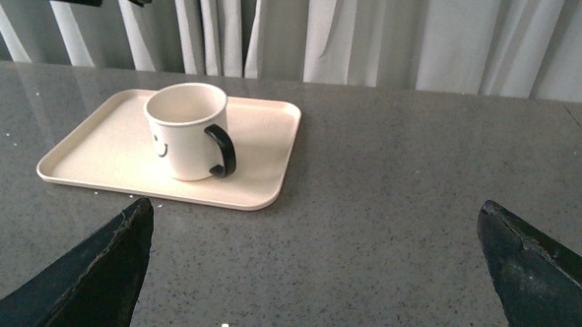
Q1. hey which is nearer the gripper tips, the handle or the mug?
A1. Go with the handle.

